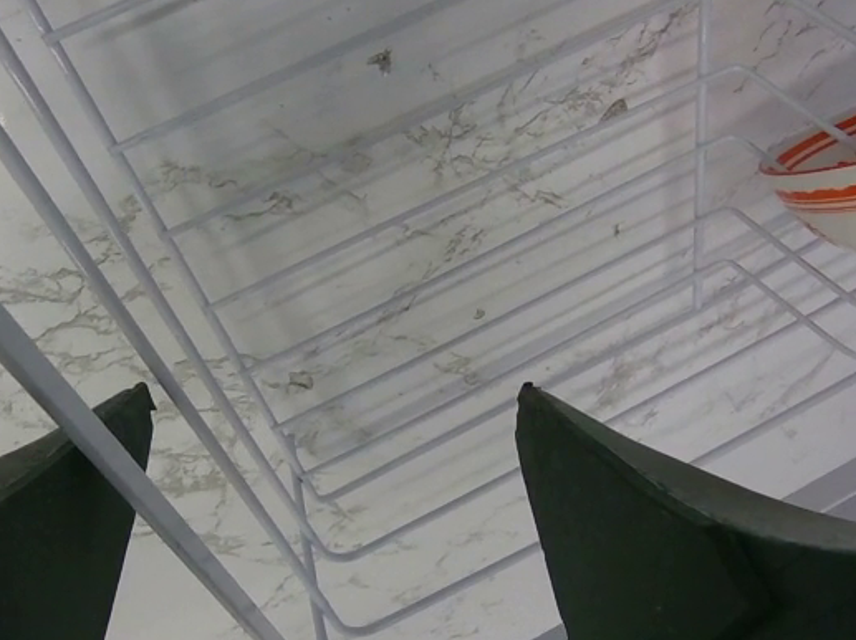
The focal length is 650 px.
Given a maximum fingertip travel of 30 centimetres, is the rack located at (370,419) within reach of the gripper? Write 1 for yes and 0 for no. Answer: 1
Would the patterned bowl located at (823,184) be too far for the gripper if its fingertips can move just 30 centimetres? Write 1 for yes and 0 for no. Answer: 0
